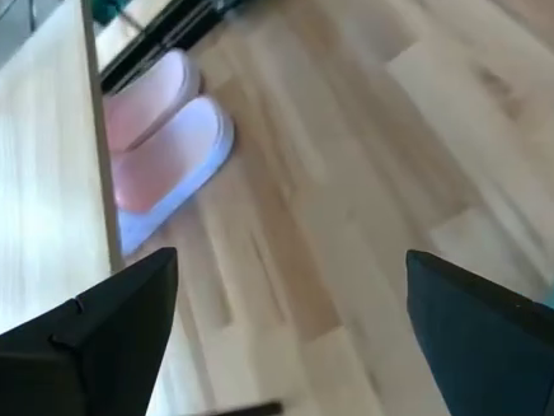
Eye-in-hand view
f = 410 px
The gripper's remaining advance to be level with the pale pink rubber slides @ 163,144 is 0.336 meters.
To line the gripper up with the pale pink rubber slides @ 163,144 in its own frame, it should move 0.116 meters to the left and 0.040 meters down.
